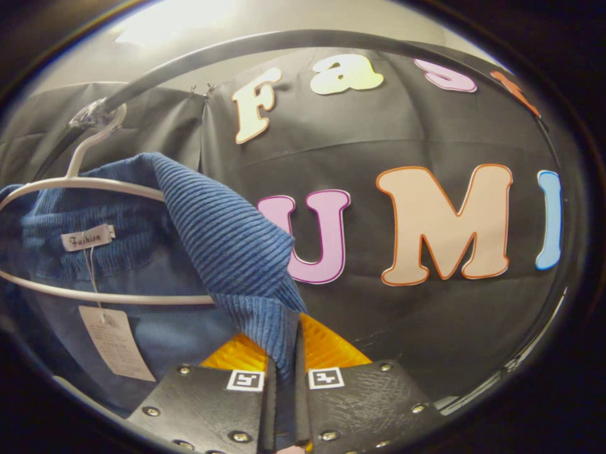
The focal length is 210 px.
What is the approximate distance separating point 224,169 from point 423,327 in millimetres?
898

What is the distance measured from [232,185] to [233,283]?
675mm

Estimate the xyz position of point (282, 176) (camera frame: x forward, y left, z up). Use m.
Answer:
(0.572, 0.058, 0.170)

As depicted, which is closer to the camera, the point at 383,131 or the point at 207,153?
the point at 383,131

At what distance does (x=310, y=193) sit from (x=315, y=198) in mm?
23

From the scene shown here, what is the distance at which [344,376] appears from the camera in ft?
0.178

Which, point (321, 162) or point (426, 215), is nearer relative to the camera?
point (426, 215)

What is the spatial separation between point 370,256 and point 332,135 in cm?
36.4

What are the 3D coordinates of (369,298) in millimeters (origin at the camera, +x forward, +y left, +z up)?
(467, -175, -206)

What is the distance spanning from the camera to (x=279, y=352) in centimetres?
7.5

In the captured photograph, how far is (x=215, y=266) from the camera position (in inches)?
3.45

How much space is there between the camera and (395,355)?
0.414 meters

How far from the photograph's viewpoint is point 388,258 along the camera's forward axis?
1.432 ft

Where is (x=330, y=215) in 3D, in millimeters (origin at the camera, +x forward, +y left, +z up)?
(501, -69, 33)

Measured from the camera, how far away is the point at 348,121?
46.2 centimetres

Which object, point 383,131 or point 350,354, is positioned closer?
point 350,354

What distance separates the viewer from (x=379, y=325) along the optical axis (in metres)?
0.450

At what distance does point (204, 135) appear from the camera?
79.8cm

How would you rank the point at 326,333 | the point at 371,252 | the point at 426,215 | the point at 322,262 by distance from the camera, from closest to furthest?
the point at 326,333 → the point at 426,215 → the point at 371,252 → the point at 322,262

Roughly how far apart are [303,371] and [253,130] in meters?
0.758

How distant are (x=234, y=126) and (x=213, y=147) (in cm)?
15.2

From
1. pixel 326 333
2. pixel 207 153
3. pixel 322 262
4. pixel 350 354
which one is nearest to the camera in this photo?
pixel 350 354

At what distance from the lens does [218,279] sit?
88 mm
